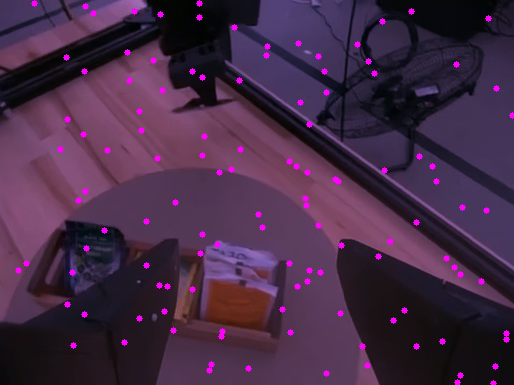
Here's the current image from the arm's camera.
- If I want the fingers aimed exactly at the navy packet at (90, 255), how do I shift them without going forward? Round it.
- 16 centimetres left, then 13 centimetres down
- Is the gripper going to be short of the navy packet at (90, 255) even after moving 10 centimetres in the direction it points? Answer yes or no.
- yes
